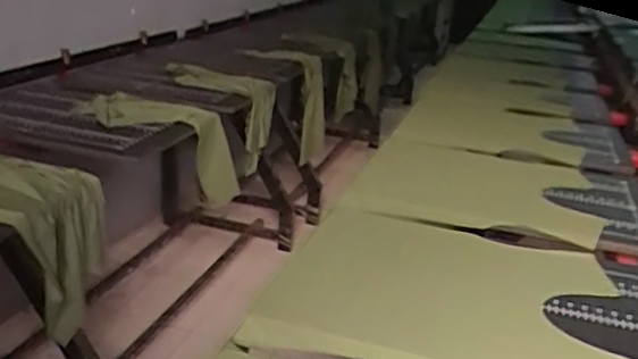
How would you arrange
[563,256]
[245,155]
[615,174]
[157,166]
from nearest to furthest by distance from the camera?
[563,256] < [615,174] < [245,155] < [157,166]

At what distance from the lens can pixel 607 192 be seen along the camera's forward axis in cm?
132.5

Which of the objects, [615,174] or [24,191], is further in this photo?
[615,174]

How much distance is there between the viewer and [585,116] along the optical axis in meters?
1.792

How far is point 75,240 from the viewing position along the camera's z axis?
114.4 cm

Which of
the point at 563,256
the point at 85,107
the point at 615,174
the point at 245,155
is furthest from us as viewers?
the point at 245,155

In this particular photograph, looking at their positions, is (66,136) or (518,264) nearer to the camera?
(518,264)

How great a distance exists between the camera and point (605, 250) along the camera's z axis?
1.108 meters

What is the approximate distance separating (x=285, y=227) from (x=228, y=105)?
837 mm

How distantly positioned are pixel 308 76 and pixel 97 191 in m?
1.080

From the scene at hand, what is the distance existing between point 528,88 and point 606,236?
2.813ft

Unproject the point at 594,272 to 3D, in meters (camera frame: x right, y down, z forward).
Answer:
(0.432, 0.145, 1.013)

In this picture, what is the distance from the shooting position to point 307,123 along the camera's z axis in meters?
2.444

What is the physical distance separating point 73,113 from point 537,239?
3.573 ft

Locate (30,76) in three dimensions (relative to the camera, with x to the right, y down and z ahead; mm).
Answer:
(-784, -279, 1749)

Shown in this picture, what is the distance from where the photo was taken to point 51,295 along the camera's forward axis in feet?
3.727

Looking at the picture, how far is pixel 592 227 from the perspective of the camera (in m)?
1.213

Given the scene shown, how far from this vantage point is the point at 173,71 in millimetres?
1962

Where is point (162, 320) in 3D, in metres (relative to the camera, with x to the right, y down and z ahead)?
(-0.469, 0.425, 1.937)

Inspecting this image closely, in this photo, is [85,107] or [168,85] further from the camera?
[168,85]

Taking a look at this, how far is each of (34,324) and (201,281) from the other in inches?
21.05

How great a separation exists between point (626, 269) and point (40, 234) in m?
0.960

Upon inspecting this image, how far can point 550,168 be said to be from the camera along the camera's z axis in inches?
57.60
